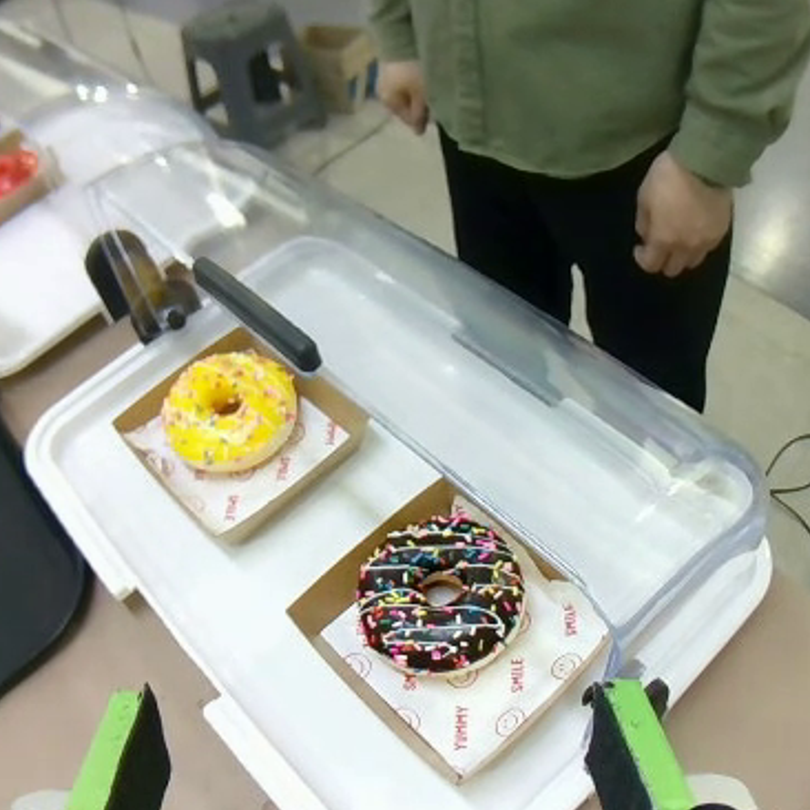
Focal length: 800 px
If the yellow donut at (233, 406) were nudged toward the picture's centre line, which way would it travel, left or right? right
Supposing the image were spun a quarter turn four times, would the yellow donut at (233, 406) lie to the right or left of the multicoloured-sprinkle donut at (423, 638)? left
